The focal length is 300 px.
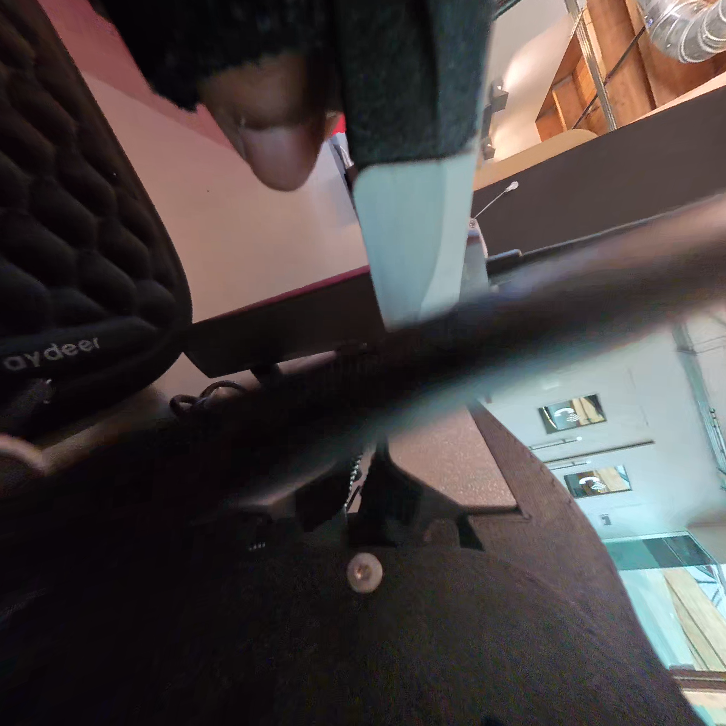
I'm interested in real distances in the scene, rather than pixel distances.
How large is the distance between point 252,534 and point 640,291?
80mm

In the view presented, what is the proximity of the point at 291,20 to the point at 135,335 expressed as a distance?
96 mm

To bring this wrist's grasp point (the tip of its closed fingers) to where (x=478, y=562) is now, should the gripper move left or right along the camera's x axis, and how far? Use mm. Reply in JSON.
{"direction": "right", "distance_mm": 20}

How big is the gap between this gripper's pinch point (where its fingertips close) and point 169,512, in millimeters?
99

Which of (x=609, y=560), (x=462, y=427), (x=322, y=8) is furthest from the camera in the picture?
(x=462, y=427)

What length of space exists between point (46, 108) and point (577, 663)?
0.185 metres

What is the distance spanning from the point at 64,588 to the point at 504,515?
0.338 ft

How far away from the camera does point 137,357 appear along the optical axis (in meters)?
0.099

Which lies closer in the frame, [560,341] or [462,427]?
[560,341]

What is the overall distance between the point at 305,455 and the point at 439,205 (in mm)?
57

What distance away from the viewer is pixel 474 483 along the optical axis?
0.069m

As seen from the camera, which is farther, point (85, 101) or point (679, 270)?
point (85, 101)

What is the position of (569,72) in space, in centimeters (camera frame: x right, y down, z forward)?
(317.7, -448.2, 469.2)

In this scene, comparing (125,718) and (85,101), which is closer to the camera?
(125,718)

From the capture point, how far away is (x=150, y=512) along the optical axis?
6.2cm

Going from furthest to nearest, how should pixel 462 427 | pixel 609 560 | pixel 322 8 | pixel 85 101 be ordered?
1. pixel 85 101
2. pixel 462 427
3. pixel 609 560
4. pixel 322 8

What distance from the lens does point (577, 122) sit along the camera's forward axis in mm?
4318

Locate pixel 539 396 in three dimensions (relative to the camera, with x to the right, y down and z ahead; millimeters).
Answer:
(2611, 494, 4498)

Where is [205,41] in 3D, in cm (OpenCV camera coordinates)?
(-1.9, -3.8, 3.6)

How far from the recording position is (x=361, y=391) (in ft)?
0.214

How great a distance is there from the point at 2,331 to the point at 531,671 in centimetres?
12.1

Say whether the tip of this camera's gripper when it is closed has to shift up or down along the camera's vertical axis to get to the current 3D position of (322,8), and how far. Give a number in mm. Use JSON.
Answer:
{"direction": "up", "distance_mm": 31}

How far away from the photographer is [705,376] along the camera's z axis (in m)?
3.741

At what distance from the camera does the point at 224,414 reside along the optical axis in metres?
0.087

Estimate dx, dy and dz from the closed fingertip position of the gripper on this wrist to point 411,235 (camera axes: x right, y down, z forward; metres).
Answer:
(0.008, -0.011, -0.098)

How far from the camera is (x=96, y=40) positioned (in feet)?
0.481

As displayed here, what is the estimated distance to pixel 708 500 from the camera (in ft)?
13.508
